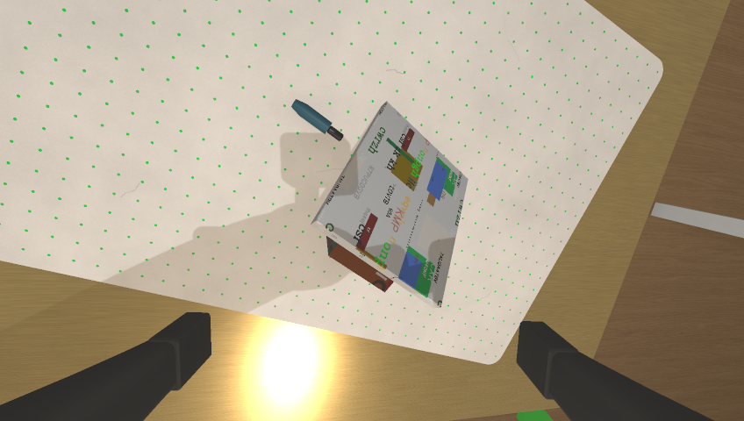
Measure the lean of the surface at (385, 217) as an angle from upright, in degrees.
about 49°

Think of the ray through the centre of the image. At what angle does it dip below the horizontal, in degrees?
about 71°

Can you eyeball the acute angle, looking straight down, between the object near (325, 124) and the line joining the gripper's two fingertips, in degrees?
about 34°

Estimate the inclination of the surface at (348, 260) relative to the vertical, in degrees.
about 90°

